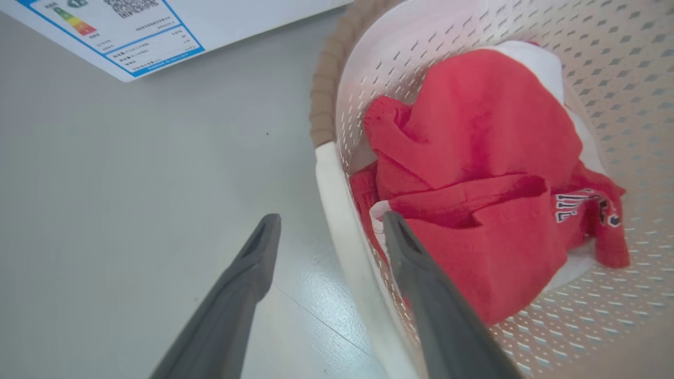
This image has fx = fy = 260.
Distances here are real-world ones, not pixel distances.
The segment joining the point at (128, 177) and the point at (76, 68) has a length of 0.126 m.
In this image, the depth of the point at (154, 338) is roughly 0.244 m.
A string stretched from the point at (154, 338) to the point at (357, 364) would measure 0.203 m.
